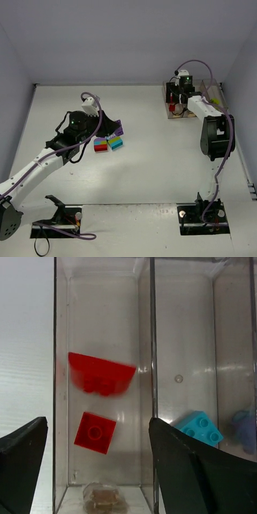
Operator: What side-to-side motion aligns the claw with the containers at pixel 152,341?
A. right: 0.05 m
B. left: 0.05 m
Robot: A
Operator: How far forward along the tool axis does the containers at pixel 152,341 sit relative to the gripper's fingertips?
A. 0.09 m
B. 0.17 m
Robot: A
